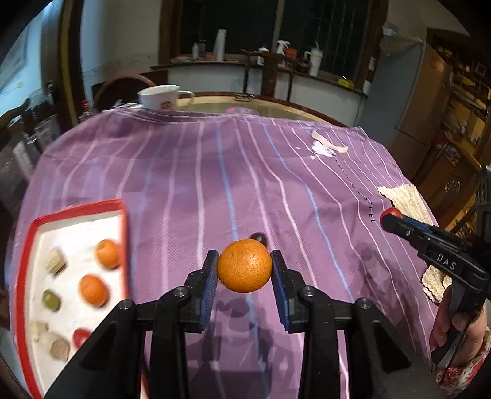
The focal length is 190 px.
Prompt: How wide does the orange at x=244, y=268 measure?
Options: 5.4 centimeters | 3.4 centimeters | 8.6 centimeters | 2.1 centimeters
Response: 3.4 centimeters

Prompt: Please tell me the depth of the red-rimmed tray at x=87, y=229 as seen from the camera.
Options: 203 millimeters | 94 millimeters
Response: 203 millimeters

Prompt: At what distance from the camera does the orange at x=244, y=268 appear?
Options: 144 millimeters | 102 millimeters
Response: 102 millimeters

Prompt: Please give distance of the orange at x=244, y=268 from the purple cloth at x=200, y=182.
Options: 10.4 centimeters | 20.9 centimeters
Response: 20.9 centimeters

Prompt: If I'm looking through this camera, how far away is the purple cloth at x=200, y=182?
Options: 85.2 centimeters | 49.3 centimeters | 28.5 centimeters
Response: 28.5 centimeters

